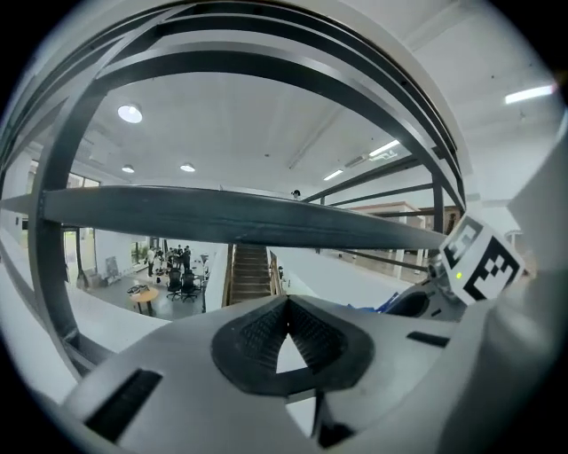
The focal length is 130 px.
camera-to-point at (266, 186) distance: 6.5 meters.
the point at (329, 118) camera distance: 2.9 meters.
farther object (the point at (298, 271) | the point at (346, 127)): The point at (346, 127).
the point at (304, 167) camera depth: 6.3 meters.
range the point at (374, 185) to the point at (266, 186): 5.0 meters.
range to the point at (374, 185): 4.9 meters.
the point at (330, 284) camera distance: 1.4 meters.
